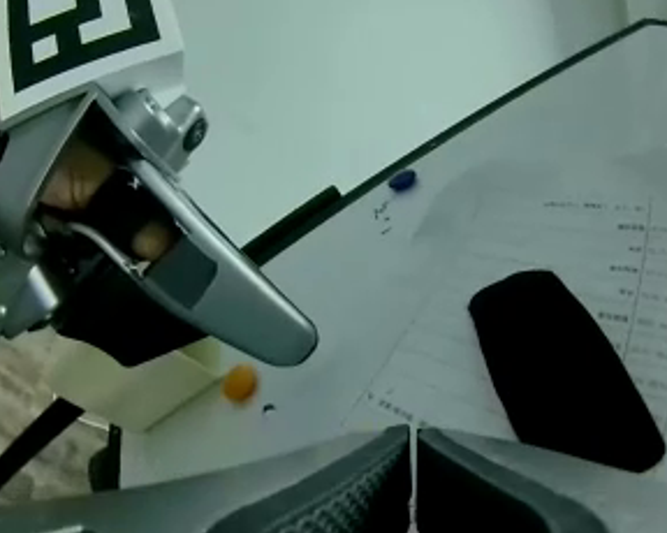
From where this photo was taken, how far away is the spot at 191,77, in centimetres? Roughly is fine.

131 cm

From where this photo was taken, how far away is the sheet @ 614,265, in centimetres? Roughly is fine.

16 cm

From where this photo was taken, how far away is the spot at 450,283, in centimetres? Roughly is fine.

22 cm

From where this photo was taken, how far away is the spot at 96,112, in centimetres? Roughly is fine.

10 cm

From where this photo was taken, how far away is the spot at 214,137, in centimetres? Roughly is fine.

145 cm

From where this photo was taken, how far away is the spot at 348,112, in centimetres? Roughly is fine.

152 cm

